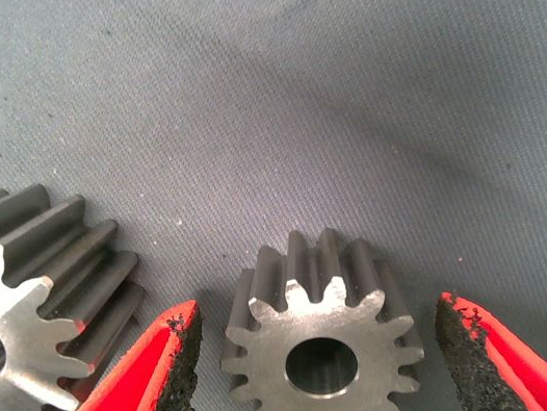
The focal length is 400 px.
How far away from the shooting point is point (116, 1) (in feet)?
0.275

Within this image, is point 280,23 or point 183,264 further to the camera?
point 183,264

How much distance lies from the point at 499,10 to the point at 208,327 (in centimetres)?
10.2

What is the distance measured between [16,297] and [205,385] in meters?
0.062

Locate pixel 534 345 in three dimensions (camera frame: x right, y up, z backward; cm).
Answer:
(7.1, -3.8, -10.6)

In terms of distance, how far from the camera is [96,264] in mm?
94

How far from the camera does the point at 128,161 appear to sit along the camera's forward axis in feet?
0.313

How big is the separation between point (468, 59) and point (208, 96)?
0.188 feet

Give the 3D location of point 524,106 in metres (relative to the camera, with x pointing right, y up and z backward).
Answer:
(0.056, 0.022, -0.087)

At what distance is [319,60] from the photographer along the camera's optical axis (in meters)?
0.085

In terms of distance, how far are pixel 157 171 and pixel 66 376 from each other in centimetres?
4.7

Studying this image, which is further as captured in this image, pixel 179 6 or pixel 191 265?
pixel 191 265

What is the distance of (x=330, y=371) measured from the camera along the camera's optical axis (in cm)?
8.9

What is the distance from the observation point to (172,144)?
0.094 meters

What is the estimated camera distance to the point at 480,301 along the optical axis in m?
0.103

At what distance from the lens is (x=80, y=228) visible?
0.322ft
